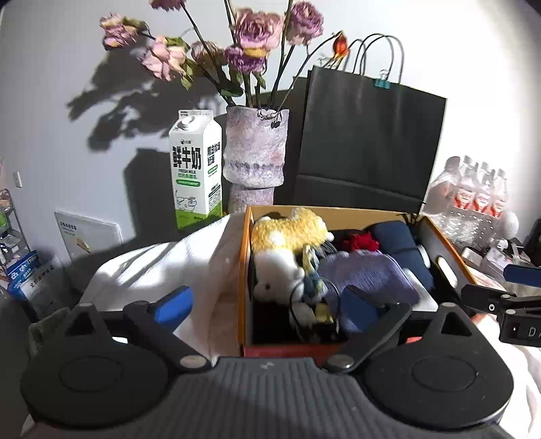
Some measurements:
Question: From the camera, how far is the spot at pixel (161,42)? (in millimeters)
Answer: 263

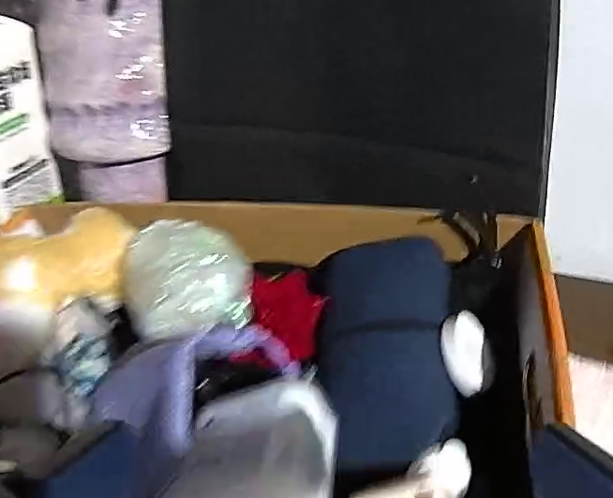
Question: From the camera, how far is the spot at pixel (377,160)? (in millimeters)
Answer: 432

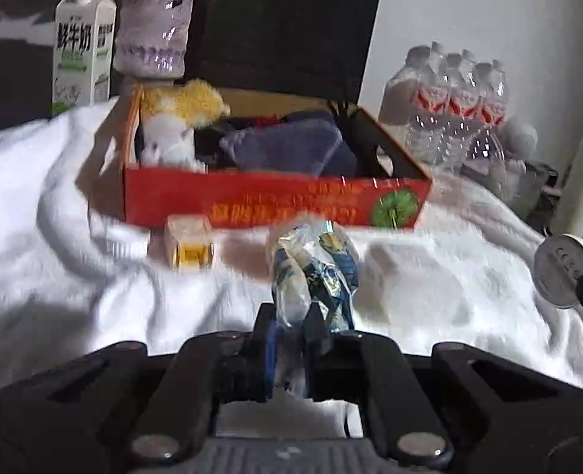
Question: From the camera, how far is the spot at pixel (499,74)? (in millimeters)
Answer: 728

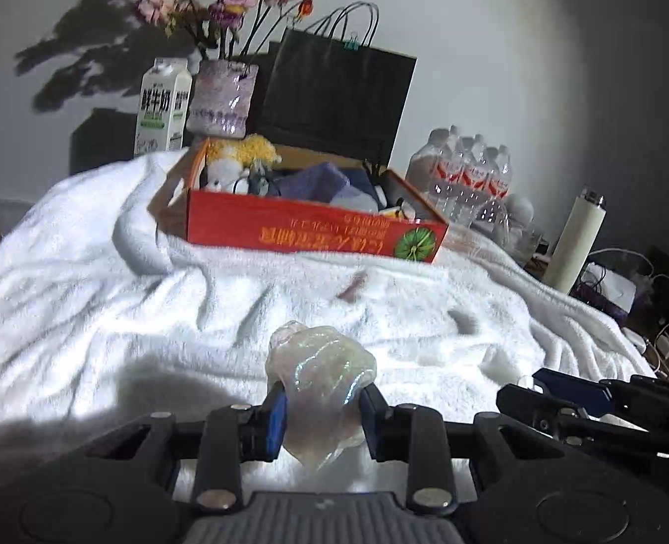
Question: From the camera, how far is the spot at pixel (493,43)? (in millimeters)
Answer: 647

